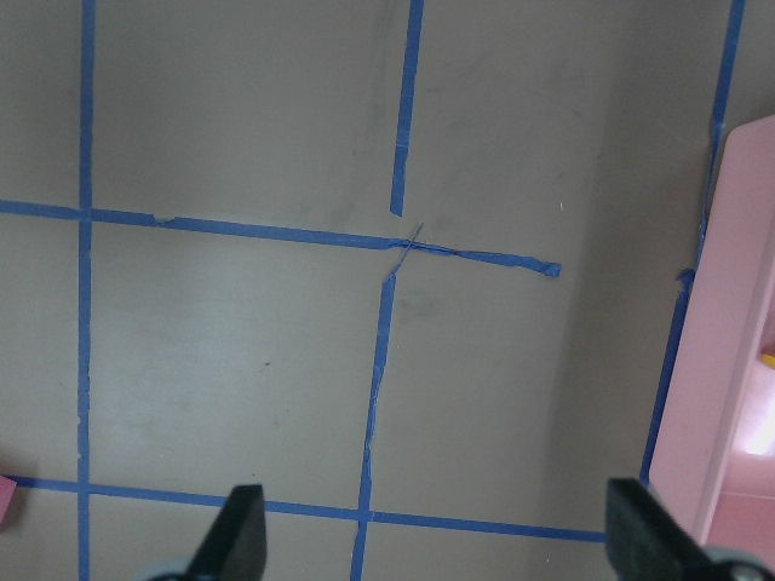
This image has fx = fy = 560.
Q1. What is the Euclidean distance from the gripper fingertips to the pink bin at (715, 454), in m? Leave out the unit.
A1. 0.304

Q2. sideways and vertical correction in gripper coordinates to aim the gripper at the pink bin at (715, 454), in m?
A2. right: 0.205 / down: 0.074

